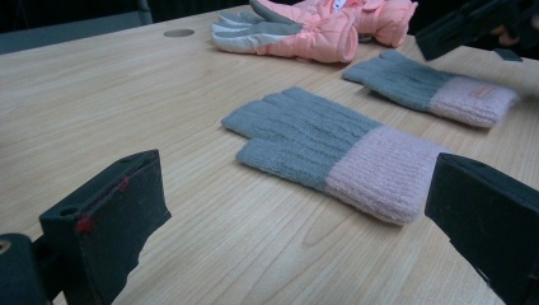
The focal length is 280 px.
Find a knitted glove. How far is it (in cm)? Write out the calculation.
Location: (451, 95)
Edges: (356, 64), (505, 114)
Apparent size = sqrt((505 - 356)**2 + (114 - 64)**2) = 157 px
Physical size ~ 15.2 cm
Distance = focal length * physical size / apparent size = 280 * 15.2 / 157 = 27.1 cm
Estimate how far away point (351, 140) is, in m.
0.194
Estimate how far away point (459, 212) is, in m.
0.075
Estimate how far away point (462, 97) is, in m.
0.249
